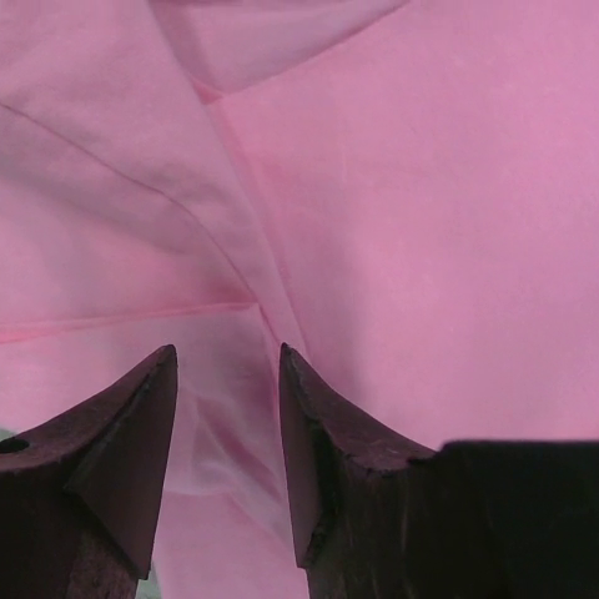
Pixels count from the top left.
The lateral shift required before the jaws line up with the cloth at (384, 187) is 5.3 cm to the right.
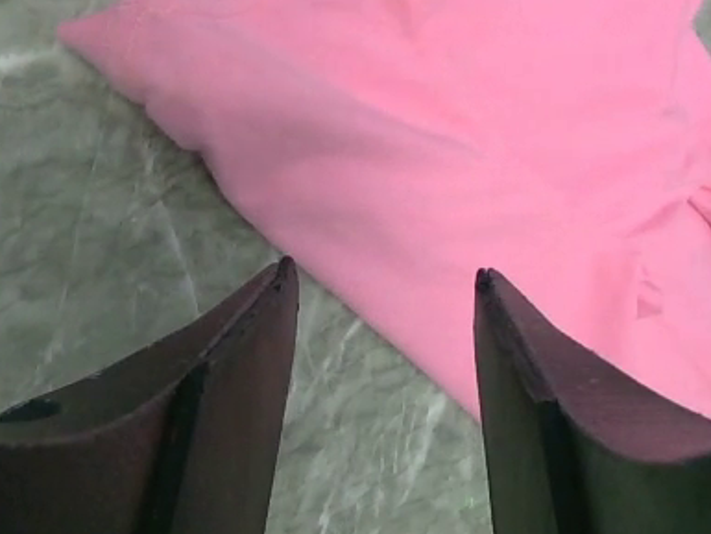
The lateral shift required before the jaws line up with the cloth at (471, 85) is 2.9 cm to the right.
